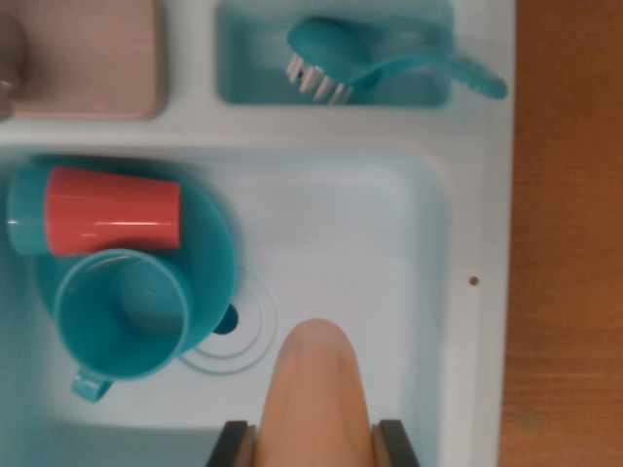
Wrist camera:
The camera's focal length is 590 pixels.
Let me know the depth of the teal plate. 29.4 centimeters
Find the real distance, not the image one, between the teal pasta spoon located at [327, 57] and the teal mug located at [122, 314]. 16.2 centimeters
